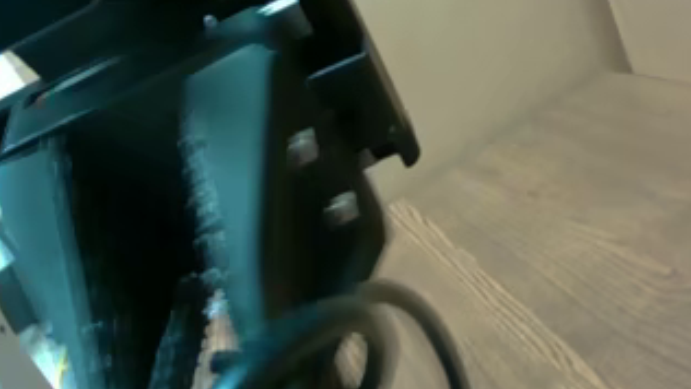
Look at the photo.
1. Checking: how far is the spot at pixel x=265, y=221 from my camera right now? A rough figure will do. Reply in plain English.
Estimated at 12 cm.
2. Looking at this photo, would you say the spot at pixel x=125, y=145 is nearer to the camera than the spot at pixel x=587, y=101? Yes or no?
Yes.
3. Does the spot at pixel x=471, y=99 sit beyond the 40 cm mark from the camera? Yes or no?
Yes.
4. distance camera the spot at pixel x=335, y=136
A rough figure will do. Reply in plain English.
16 cm, roughly.
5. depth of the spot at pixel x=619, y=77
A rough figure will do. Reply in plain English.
Close to 108 cm.
